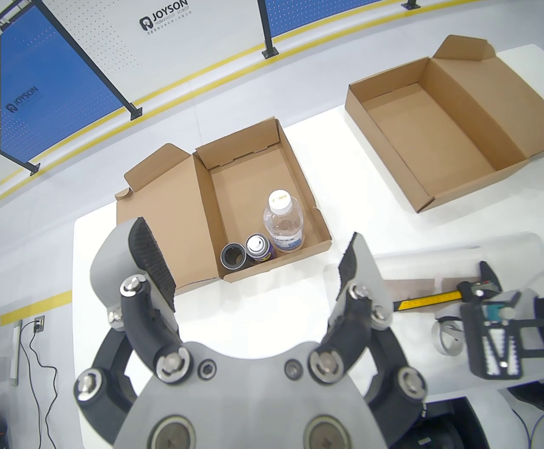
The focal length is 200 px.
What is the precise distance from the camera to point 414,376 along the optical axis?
6.6cm

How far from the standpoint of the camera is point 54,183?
6.663ft

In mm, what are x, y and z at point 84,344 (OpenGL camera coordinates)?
(-424, -287, -469)

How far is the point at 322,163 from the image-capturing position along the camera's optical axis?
0.481 meters

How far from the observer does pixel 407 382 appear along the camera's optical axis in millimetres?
65

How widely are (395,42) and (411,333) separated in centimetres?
239.7

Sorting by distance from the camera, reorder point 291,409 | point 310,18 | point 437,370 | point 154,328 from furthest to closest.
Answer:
point 310,18
point 437,370
point 154,328
point 291,409

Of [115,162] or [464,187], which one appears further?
[115,162]

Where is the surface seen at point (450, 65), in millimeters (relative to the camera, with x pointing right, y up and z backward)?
(450, 376, -422)

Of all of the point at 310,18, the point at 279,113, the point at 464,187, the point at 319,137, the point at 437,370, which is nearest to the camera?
the point at 437,370

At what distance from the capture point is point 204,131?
68.86 inches

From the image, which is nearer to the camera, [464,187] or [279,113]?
[464,187]

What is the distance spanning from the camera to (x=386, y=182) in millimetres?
431

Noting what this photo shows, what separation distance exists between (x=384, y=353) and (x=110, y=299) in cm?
11.8

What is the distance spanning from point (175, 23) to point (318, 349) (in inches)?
92.52

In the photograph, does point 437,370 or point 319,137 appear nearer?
point 437,370

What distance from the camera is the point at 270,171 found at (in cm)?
49.9

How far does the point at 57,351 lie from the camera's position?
4.364 ft

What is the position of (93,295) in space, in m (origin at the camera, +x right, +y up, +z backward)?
(-0.421, -0.176, -0.505)

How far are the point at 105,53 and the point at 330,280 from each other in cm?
242.2

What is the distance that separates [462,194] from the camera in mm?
375

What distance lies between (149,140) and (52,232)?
1243 mm

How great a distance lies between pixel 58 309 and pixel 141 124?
5.891ft
